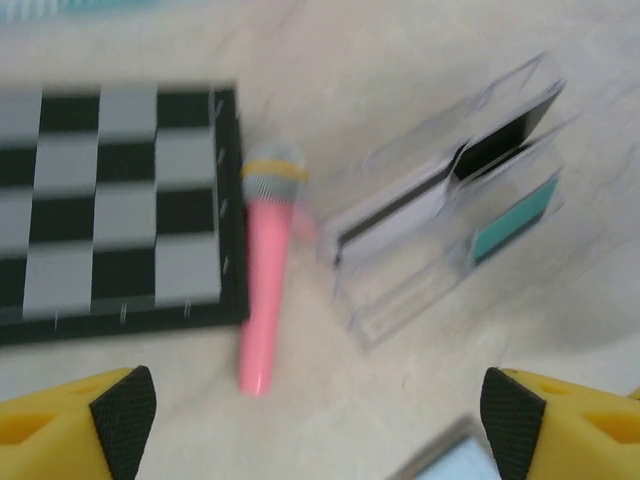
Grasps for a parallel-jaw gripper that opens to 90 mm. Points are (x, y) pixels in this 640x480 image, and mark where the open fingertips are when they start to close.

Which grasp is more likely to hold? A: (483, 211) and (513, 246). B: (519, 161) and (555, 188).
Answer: A

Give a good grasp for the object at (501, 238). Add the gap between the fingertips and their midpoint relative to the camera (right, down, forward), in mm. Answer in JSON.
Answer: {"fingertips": [[485, 205], [517, 247]], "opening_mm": 41, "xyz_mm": [148, -12, 308]}

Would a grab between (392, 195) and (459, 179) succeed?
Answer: No

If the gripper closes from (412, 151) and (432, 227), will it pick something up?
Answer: Yes

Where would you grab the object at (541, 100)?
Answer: [[405, 158], [448, 218]]

